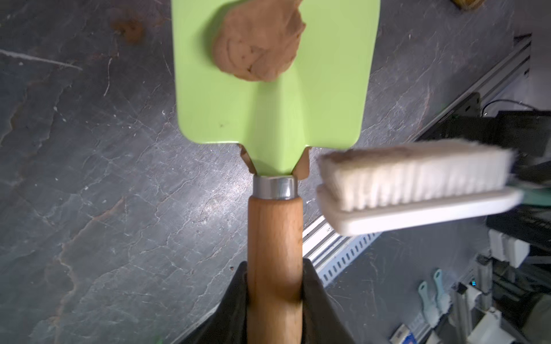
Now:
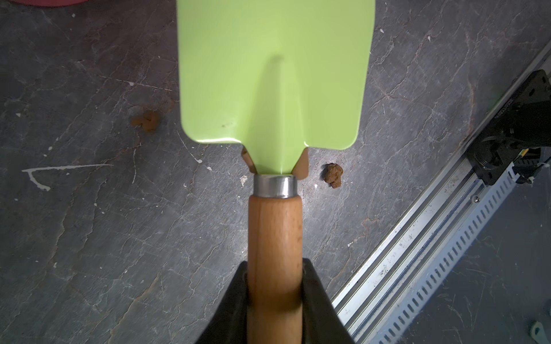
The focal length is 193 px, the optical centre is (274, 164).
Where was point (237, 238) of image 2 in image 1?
[210, 177]
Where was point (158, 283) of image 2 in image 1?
[122, 205]
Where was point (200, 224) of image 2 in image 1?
[175, 156]
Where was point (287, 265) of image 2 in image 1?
moved
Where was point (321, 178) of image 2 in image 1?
hidden
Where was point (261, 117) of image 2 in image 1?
moved
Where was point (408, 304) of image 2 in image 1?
[342, 257]
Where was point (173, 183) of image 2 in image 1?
[151, 108]
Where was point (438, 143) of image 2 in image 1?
[394, 132]
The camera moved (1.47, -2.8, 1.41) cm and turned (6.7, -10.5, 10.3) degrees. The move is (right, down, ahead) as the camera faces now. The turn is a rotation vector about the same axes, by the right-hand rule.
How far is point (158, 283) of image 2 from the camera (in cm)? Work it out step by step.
In image 1: (122, 205)
Lens distortion: small, but non-square pixels can throw off triangulation
Depth by eye ~ 20.4 cm
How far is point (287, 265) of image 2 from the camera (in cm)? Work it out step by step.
In image 1: it moved, so can't triangulate
Depth by eye ~ 6.8 cm
